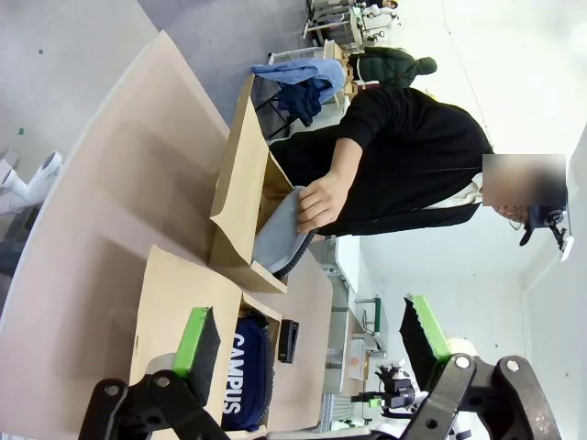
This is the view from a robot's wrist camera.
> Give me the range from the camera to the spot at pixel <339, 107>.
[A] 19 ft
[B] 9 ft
[B]
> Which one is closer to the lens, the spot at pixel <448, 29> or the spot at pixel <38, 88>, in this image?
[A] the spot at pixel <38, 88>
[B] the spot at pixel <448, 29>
[A]
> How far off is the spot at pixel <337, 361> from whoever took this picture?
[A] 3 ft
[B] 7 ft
[B]
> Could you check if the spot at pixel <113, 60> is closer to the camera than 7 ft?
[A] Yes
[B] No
[A]
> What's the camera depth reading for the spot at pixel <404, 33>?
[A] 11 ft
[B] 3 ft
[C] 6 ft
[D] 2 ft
[A]
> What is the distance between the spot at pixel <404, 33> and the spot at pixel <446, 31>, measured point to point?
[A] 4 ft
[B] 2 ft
[B]
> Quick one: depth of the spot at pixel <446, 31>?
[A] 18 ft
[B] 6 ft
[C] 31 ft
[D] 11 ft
[D]
